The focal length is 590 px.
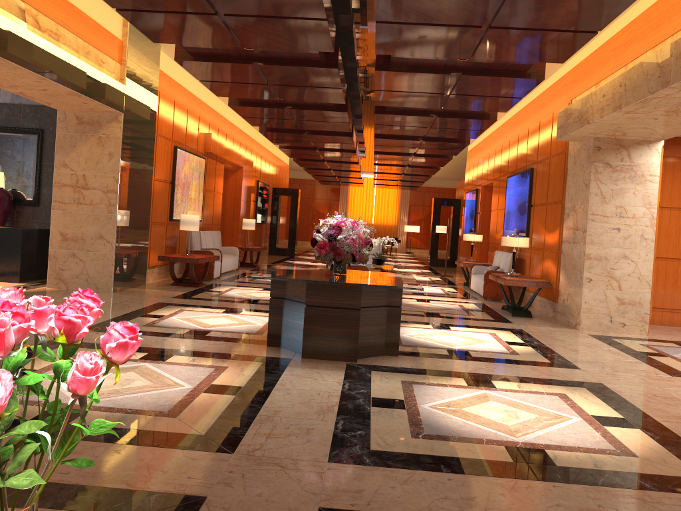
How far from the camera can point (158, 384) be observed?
433cm

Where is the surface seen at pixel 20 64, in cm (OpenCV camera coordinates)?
(-344, -180, 634)

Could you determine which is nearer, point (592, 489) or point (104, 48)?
point (592, 489)

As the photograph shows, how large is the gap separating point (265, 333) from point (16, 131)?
6.59 metres

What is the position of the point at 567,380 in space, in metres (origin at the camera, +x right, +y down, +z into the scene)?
(2.04, 1.34, 5.29)

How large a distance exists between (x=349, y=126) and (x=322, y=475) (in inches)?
382

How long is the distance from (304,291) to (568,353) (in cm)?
314

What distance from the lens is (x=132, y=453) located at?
121 inches

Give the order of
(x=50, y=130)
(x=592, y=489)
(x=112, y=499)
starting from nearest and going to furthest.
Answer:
1. (x=112, y=499)
2. (x=592, y=489)
3. (x=50, y=130)

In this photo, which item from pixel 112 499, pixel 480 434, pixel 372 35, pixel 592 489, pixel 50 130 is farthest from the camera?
pixel 50 130

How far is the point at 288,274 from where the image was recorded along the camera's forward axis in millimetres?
5756

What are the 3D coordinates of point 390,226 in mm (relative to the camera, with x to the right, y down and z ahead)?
(2765, -299, 32883)

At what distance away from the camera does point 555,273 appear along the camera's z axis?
942 centimetres

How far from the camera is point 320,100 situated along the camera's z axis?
380 inches

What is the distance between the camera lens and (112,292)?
9.00 m

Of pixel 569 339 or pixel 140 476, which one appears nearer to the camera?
pixel 140 476

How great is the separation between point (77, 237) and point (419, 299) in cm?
585

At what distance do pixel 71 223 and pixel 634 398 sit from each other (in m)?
7.91

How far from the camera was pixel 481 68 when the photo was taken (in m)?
7.52

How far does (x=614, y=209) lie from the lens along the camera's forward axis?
326 inches

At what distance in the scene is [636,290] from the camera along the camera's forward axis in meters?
8.27

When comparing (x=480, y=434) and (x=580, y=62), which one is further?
(x=580, y=62)

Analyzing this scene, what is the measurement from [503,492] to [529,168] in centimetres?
918
